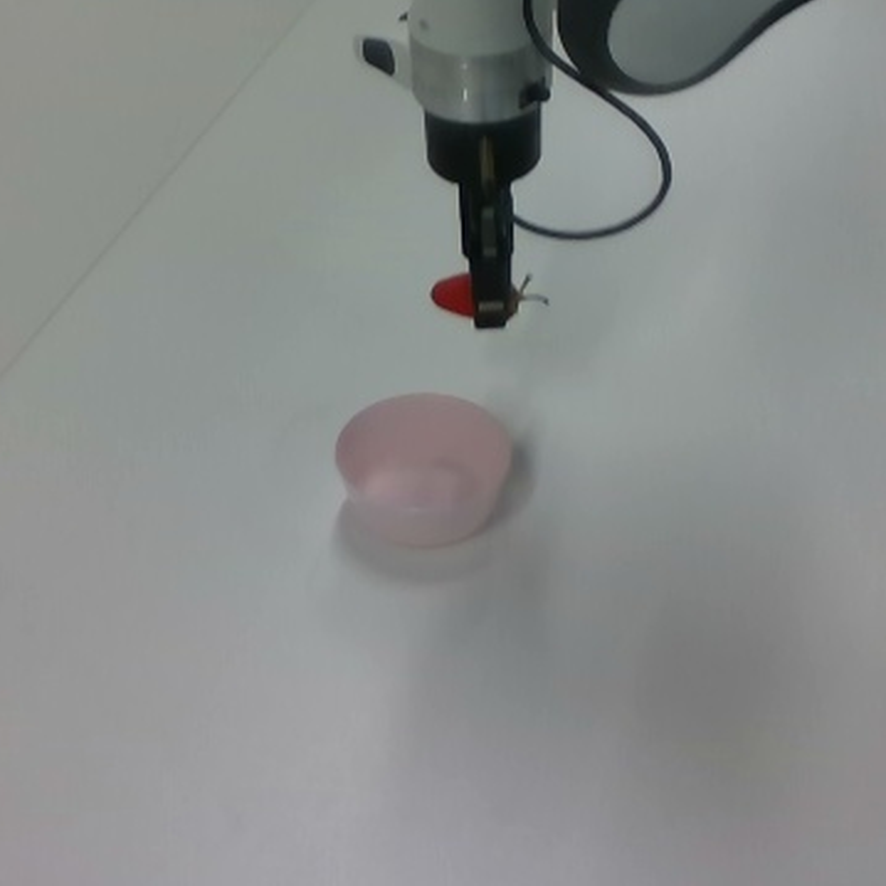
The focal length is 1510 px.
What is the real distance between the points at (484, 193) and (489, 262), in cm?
4.3
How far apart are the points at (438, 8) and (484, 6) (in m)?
0.028
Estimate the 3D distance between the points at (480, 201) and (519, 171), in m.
0.031
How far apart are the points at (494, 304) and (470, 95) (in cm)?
17.4
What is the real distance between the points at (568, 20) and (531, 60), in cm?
9.7
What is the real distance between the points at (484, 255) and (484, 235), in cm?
1.4
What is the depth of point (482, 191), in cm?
94.3
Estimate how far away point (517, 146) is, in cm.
92.7
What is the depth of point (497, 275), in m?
0.956
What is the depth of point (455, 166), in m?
0.938
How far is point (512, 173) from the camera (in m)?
0.939
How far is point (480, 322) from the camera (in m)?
1.028
